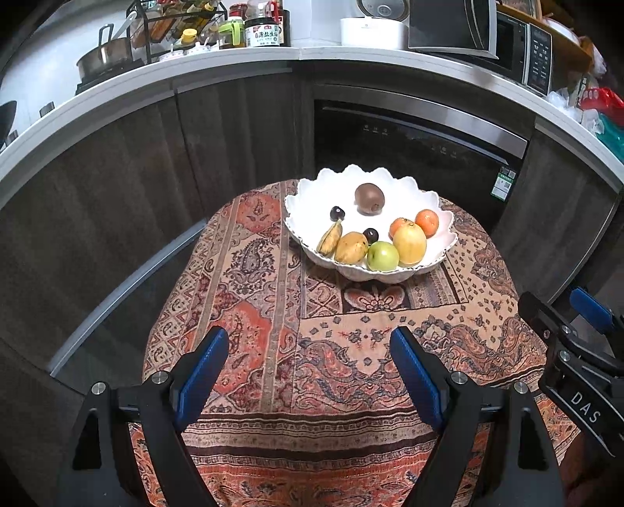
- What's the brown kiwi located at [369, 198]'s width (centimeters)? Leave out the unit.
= 5.8
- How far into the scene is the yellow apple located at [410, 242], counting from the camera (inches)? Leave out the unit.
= 12.7
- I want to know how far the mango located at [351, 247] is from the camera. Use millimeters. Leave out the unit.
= 327
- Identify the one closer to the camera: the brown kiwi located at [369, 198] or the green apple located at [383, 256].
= green apple
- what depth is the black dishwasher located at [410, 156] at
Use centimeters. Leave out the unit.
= 54.7
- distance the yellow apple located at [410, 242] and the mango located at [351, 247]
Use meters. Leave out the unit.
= 0.088
